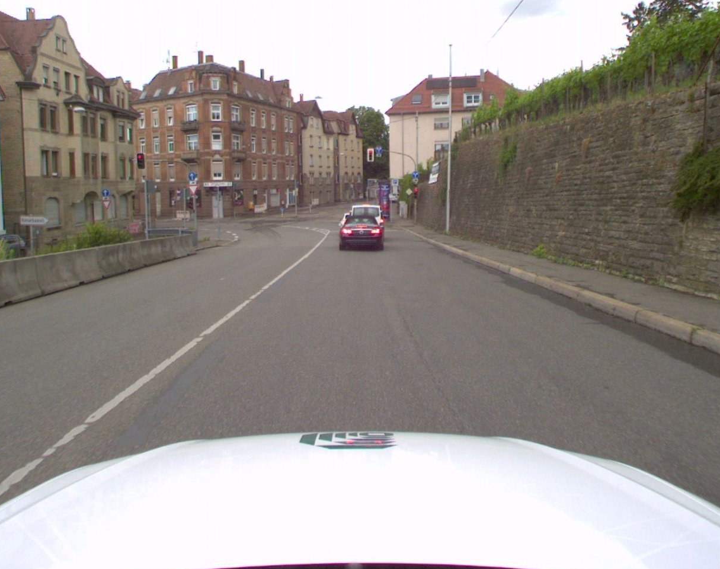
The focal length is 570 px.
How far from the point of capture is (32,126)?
37.7 meters

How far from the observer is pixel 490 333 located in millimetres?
7266

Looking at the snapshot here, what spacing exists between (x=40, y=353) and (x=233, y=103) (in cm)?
6889

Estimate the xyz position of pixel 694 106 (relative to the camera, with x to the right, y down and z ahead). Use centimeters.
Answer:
(574, -304, 984)

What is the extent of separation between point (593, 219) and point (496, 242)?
8.41 metres

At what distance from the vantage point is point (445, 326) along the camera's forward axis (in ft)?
25.1

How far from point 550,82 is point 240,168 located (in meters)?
57.8

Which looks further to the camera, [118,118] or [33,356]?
[118,118]

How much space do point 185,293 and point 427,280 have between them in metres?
5.17

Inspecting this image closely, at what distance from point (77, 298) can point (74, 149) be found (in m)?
36.7

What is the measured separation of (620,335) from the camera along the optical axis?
289 inches

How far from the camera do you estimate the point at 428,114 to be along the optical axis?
69466 millimetres

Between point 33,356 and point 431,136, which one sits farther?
point 431,136

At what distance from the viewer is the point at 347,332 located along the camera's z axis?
725 cm

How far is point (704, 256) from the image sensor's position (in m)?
9.21

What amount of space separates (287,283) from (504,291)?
4411mm

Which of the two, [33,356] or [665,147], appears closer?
[33,356]

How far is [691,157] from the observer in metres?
9.72

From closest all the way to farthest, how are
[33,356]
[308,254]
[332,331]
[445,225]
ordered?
1. [33,356]
2. [332,331]
3. [308,254]
4. [445,225]

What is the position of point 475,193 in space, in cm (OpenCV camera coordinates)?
(538, -429, 2694)

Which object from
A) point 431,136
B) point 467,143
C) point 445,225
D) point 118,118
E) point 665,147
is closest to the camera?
point 665,147

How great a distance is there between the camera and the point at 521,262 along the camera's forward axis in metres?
15.6

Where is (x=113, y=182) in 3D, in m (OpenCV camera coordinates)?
(-22.23, -9.12, 50.10)
